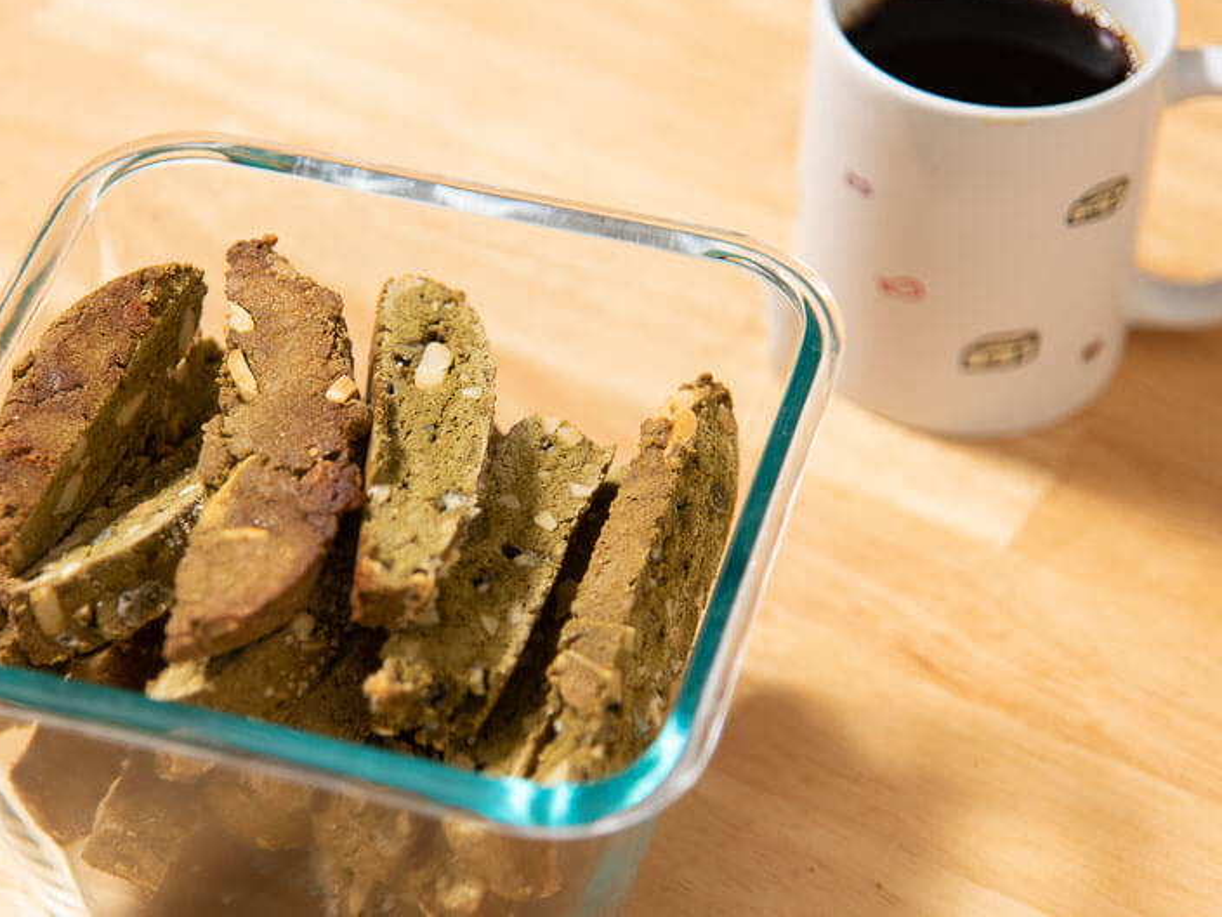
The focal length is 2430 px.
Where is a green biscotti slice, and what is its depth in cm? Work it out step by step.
Location: (269, 459)
Edge pixels: (238, 646), (301, 275)
Span in the image = sqrt((301 - 238)^2 + (646 - 275)^2) = 376 px
Real span ≈ 7.0 cm
Depth = focal length * real span / span in the image = 2430 * 7.0 / 376 = 45.2 cm
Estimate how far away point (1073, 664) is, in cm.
54.7
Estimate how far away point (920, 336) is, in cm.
56.9
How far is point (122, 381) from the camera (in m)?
0.471
